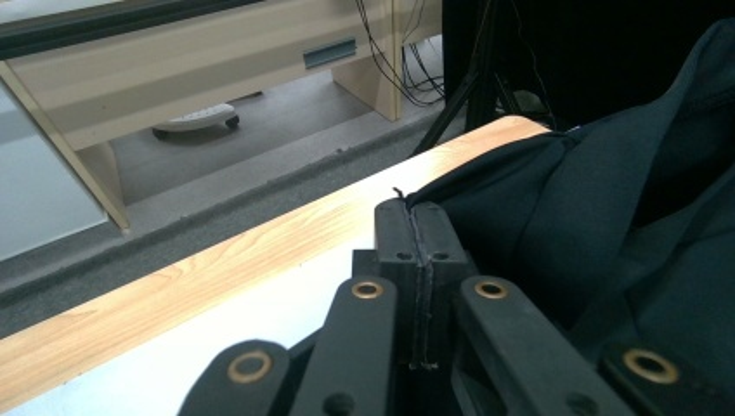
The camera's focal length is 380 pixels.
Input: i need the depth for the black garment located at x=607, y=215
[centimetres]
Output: About 11.8 cm from the camera.
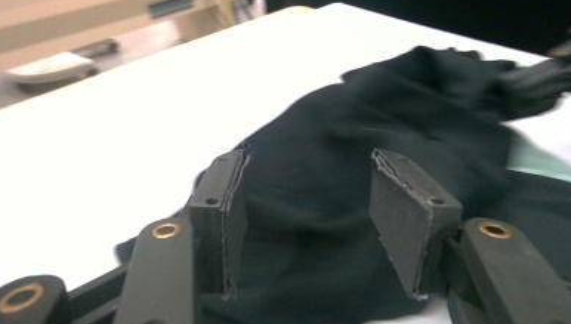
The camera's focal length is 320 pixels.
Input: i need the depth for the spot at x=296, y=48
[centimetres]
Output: About 45.0 cm from the camera.
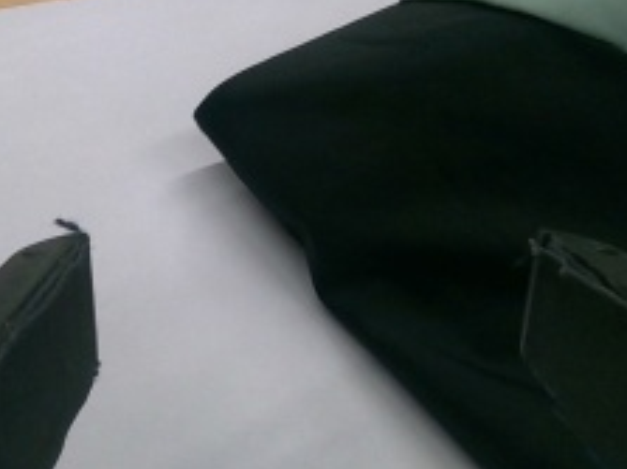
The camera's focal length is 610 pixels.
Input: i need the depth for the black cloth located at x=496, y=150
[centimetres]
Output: About 21.6 cm from the camera.
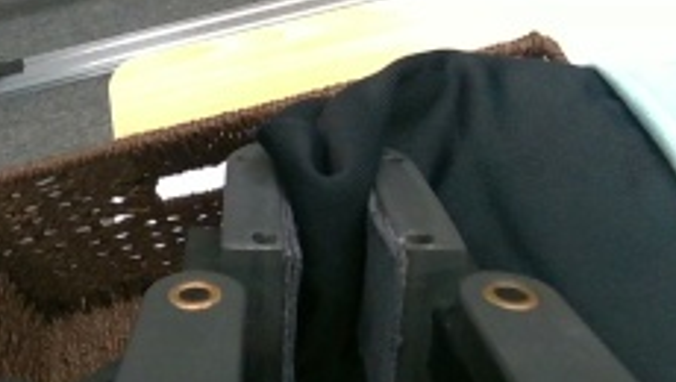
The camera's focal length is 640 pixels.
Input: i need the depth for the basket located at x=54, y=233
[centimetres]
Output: About 27.0 cm from the camera.
